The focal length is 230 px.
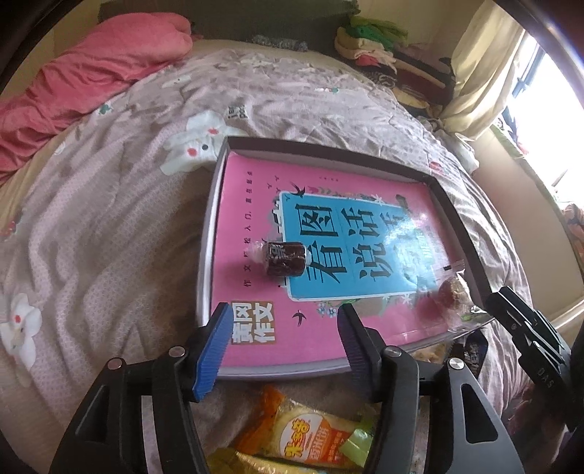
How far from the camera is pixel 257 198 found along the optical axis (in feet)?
0.701

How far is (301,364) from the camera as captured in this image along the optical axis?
14.0cm

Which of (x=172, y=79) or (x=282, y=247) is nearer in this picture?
(x=282, y=247)

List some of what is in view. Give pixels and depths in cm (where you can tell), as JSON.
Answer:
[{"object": "pink book", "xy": [248, 204], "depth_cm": 20.7}, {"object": "clear-wrapped snack", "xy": [454, 292]}, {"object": "dark wrapped candy", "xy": [283, 260], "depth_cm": 15.9}, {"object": "shallow dark box", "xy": [329, 153], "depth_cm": 25.1}]

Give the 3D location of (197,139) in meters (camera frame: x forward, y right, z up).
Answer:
(0.239, -0.111, 0.137)

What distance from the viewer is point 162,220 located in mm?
173

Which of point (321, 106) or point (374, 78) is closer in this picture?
point (321, 106)

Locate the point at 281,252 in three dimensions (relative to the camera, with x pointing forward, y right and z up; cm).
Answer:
(15.9, -0.4, -0.2)

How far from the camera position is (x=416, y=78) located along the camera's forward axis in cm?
109.6

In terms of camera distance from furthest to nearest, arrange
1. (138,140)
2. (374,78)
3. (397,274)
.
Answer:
(374,78) > (138,140) > (397,274)

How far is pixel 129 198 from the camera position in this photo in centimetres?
17.5

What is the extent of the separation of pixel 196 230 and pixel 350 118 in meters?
0.427

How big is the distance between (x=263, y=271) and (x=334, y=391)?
0.349ft

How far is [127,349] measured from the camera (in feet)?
0.356

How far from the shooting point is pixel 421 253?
0.225m

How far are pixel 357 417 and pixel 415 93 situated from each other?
1.882 meters

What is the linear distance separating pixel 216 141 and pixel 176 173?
0.256ft

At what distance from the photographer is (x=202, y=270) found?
139mm
